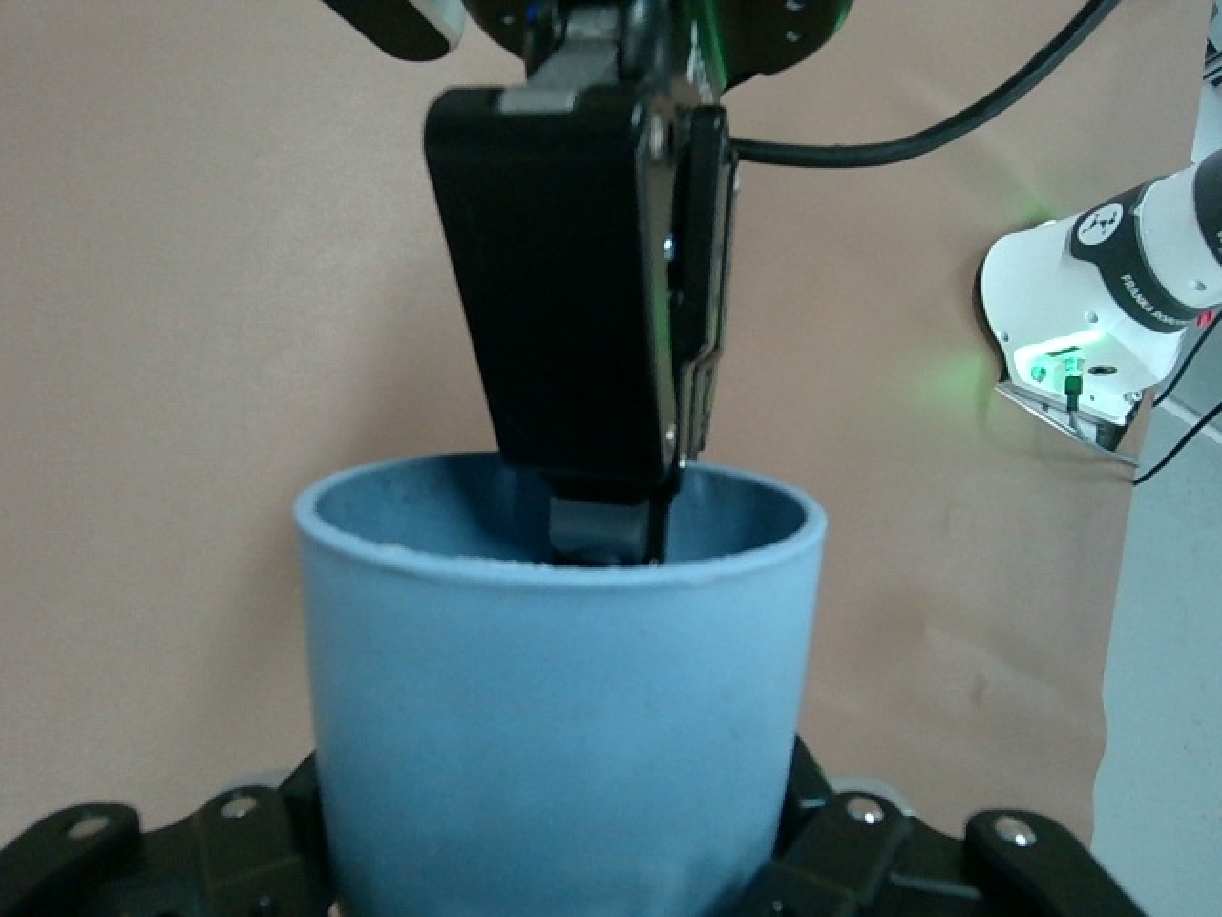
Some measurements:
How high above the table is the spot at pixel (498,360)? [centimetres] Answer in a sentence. Measured up from the table, the spot at pixel (498,360) is at 37.2 cm.
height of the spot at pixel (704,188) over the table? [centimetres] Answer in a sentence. Relative to the table, the height of the spot at pixel (704,188) is 38.3 cm.
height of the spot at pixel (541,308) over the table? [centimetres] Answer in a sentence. The spot at pixel (541,308) is 38.4 cm above the table.
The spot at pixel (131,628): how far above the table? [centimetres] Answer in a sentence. Relative to the table, the height of the spot at pixel (131,628) is 0.0 cm.
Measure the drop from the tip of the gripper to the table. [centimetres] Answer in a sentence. To bring its tips level with the table, the hand must descend 33.2 cm.
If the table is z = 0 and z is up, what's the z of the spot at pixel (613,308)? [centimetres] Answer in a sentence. Measured up from the table, the spot at pixel (613,308) is at 39.1 cm.
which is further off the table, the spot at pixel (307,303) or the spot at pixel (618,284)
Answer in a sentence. The one that's higher is the spot at pixel (618,284).
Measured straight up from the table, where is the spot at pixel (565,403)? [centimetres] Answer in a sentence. Measured up from the table, the spot at pixel (565,403) is at 37.3 cm.
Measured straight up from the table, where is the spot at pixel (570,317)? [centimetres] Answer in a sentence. Measured up from the table, the spot at pixel (570,317) is at 38.6 cm.
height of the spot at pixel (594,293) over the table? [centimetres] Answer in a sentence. Measured up from the table, the spot at pixel (594,293) is at 39.1 cm.
